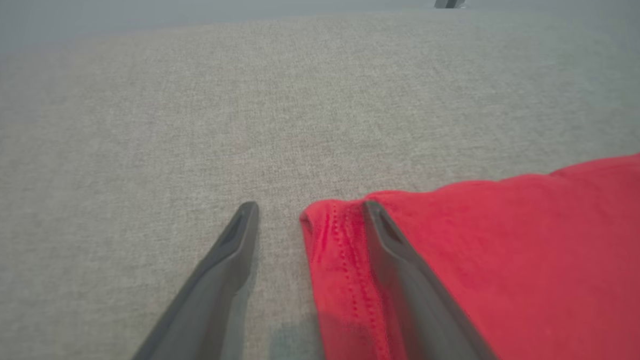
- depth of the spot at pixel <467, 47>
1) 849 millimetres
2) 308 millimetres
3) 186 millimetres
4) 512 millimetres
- 3
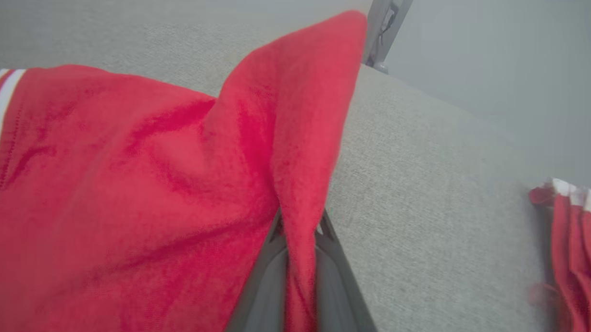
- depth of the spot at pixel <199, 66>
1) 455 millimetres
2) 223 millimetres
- 2
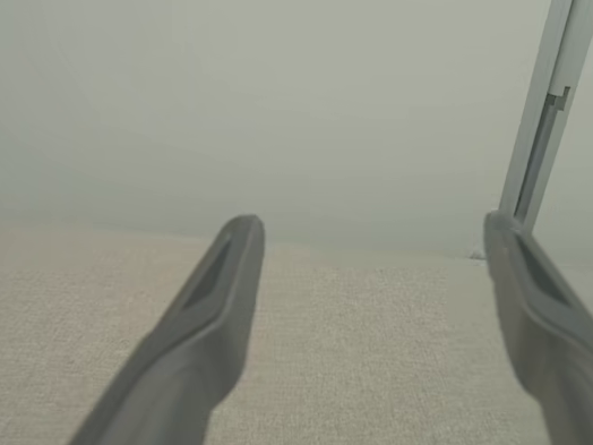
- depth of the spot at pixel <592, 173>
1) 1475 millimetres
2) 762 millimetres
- 2
